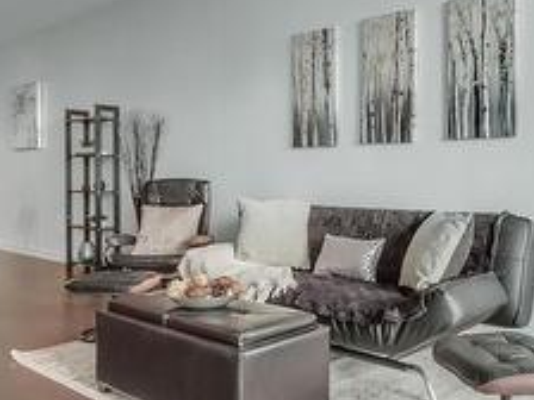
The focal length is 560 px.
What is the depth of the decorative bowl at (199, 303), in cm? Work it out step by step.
Edge pixels: (174, 301), (234, 300)
Real size ≈ 25.4 cm
Size in pixels = √((234 - 174)² + (301 - 300)²) = 60 px
Distance = focal length × real size / size in pixels = 560 × 25.4 / 60 = 237.1 cm
